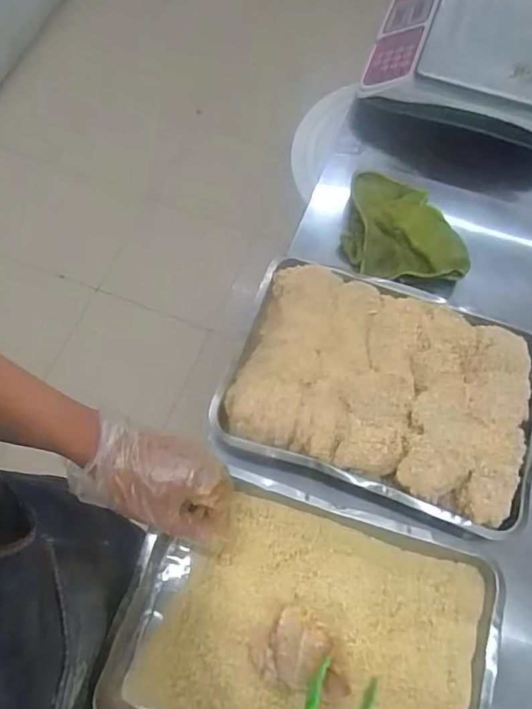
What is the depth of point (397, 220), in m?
0.757
